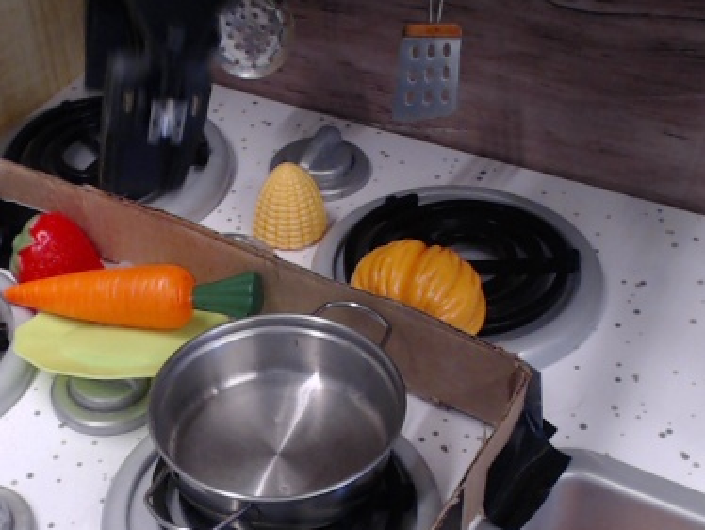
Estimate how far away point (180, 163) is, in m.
0.36
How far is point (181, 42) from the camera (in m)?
0.33
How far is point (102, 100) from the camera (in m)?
0.34
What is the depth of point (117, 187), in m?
0.38
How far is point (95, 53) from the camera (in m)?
0.40
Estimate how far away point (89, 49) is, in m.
0.40
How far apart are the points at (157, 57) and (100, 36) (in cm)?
9.1
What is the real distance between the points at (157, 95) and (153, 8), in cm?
2.6
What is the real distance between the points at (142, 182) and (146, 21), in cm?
6.0
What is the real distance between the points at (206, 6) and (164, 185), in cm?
6.1
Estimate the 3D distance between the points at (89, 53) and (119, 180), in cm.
6.1
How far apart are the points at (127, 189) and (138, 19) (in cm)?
6.3
